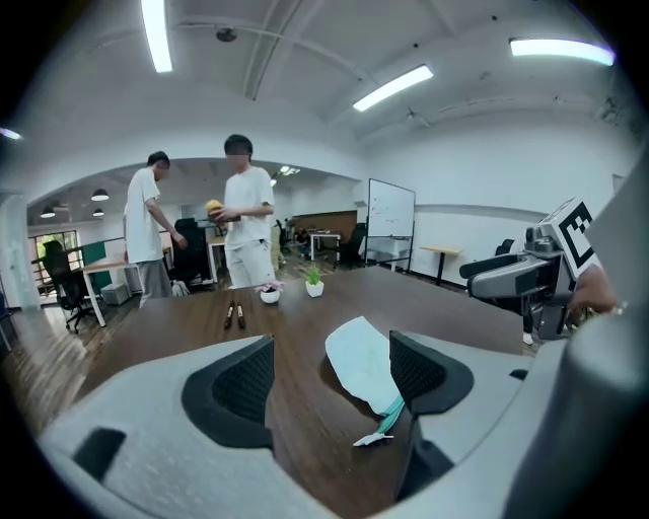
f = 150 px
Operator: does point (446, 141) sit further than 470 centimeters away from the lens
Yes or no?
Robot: No
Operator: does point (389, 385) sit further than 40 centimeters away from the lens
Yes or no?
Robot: No
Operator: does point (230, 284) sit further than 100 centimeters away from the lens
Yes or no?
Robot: Yes
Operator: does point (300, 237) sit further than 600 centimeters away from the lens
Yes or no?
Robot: No
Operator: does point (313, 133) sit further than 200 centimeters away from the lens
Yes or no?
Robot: Yes
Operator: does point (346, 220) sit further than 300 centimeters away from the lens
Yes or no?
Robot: Yes
